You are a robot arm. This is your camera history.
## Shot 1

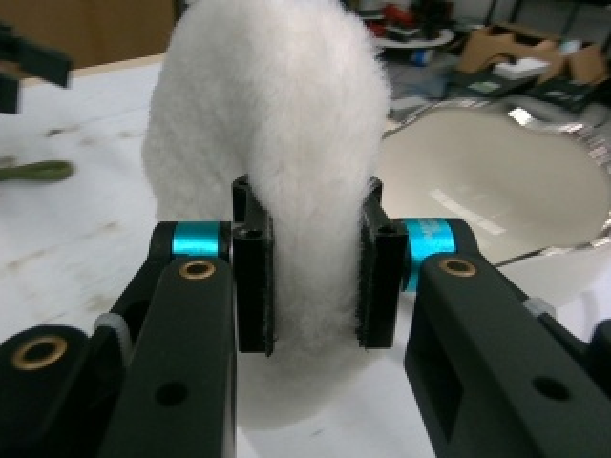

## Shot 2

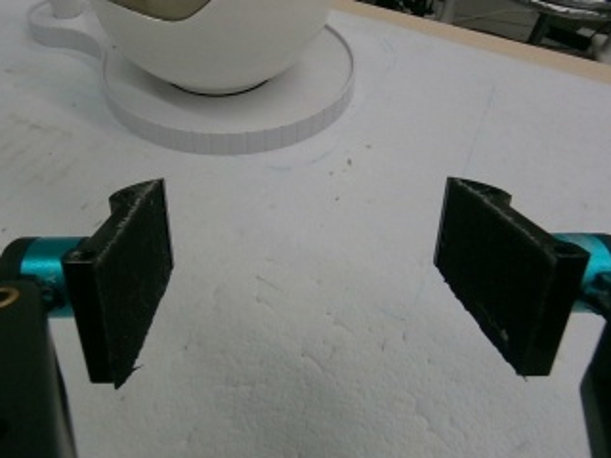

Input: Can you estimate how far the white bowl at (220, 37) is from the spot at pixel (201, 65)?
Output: 2.1 centimetres or so.
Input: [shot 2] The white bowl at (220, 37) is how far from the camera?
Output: It's about 19.2 centimetres away.
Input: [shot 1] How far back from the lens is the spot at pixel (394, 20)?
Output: The depth is 265.1 centimetres.
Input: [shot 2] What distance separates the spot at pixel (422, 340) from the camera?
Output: Maybe 17.0 centimetres.
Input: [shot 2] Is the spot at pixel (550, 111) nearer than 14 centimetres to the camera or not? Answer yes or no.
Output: no
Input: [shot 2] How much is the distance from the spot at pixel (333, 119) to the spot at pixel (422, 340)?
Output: roughly 14.4 centimetres
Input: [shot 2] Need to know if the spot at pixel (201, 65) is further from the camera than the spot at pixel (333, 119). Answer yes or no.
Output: no
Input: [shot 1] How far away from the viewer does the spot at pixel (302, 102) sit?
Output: The depth is 10.1 centimetres.
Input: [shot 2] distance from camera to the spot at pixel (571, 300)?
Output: Looks like 7.8 centimetres.
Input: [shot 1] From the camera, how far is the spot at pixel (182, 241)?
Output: The camera is 8.8 centimetres from the spot at pixel (182, 241).
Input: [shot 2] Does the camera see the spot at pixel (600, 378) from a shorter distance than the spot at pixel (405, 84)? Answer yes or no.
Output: yes
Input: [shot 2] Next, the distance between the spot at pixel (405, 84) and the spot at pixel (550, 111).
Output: Around 9.4 centimetres.
